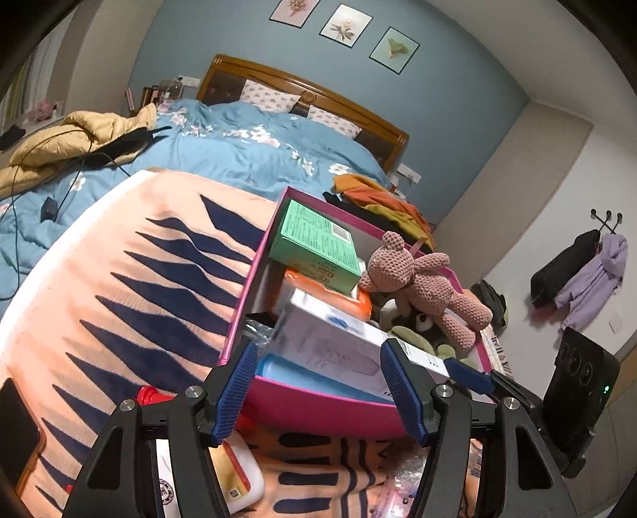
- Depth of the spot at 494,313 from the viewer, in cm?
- I'd estimate 128.6cm.
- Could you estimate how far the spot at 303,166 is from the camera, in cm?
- It's about 104.0cm away.
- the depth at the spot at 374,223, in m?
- Somewhere near 0.849m.
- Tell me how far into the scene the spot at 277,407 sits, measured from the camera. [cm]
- The camera is 14.3cm from the spot at 277,407.
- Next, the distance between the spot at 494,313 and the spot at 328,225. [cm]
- The distance is about 151.9cm.
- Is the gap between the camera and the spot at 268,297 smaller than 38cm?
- Yes
